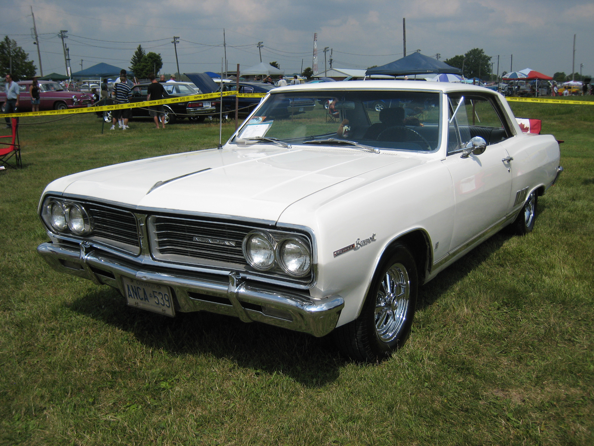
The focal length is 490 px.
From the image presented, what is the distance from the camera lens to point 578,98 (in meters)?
28.2

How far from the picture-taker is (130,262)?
259cm

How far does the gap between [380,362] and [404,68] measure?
1918 centimetres

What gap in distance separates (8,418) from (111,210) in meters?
1.12

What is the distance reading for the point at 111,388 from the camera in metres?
2.57

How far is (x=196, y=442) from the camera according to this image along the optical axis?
217 cm

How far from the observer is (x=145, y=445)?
7.07 ft

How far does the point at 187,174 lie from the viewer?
2826 mm

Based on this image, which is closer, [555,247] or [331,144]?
[331,144]

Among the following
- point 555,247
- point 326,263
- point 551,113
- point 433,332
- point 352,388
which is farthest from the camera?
point 551,113

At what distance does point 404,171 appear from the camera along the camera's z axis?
2838mm

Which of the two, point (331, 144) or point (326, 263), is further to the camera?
point (331, 144)

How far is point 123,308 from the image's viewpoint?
349 centimetres

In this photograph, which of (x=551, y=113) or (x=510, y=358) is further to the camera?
(x=551, y=113)

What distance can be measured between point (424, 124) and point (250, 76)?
5193cm

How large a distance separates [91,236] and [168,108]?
14132 mm

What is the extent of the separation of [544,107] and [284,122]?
19449 millimetres

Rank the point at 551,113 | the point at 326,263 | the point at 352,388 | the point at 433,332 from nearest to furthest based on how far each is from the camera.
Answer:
the point at 326,263 < the point at 352,388 < the point at 433,332 < the point at 551,113

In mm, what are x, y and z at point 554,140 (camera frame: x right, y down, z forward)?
(2699, -862, 5090)

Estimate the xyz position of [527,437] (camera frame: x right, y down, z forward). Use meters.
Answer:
(1.03, 0.96, 2.18)

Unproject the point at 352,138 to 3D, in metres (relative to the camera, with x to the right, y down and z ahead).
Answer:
(0.41, -0.63, 3.61)

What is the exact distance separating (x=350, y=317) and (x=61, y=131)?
15710mm

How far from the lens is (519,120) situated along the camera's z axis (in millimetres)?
7504
